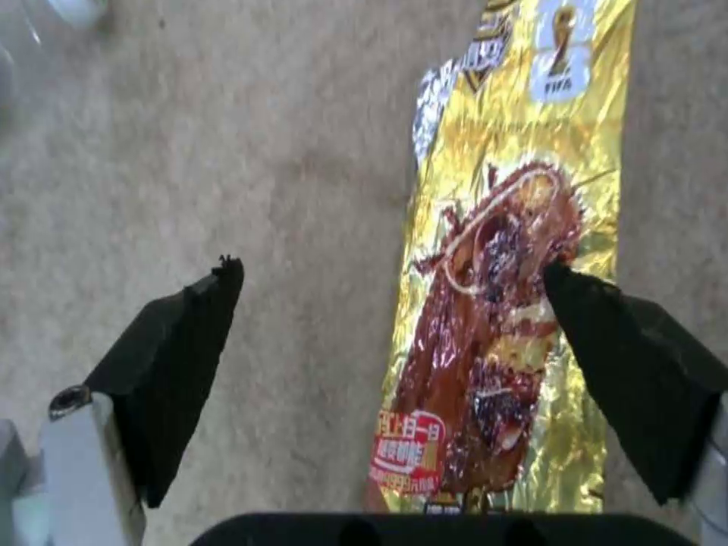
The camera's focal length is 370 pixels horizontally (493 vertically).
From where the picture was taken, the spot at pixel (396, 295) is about 14 centimetres away.
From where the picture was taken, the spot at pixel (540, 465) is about 11 centimetres away.
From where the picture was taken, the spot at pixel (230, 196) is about 17 centimetres away.
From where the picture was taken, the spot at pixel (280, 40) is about 19 centimetres away.
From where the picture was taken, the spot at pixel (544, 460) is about 11 centimetres away.
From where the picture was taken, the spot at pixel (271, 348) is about 15 centimetres away.
